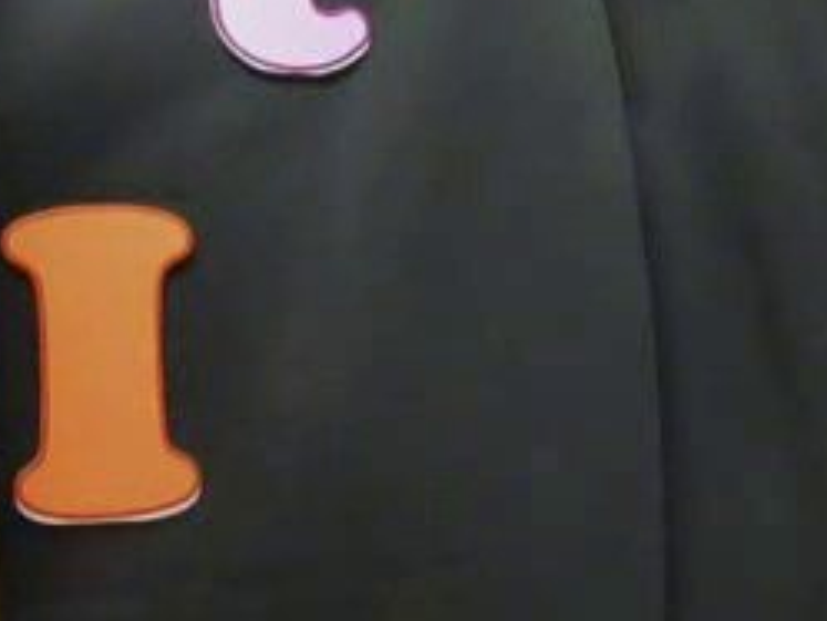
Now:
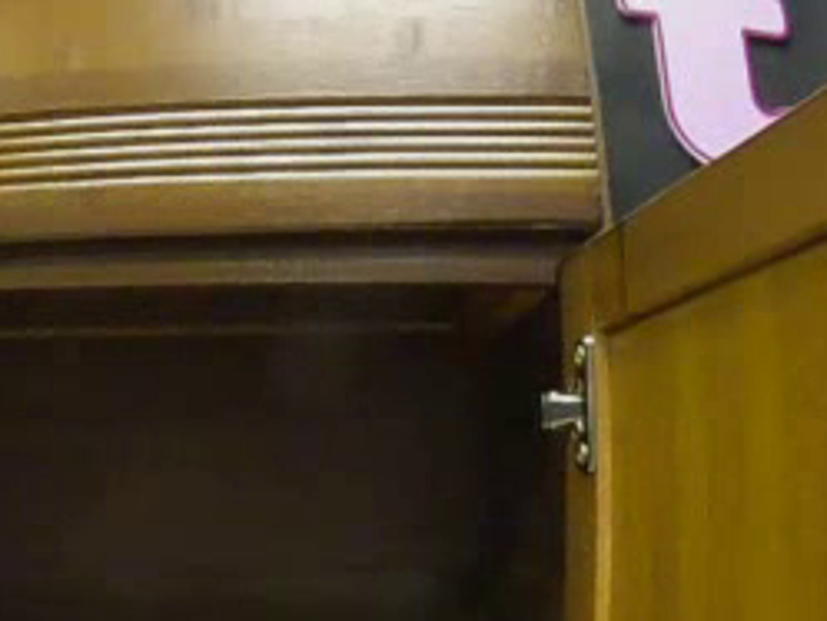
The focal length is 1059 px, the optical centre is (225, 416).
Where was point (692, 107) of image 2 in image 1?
[243, 11]
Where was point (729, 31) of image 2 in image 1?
out of view
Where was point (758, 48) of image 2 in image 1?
out of view
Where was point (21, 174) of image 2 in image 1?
out of view
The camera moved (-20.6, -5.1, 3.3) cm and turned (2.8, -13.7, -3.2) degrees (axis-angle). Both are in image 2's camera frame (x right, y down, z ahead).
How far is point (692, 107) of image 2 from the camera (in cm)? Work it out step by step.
Same point in image 1: (243, 11)
Lens distortion: too large to triangulate
Estimated depth ≈ 99.6 cm
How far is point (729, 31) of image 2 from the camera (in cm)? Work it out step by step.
Same point in image 1: out of view, so can't triangulate
Estimated depth ≈ 100.5 cm
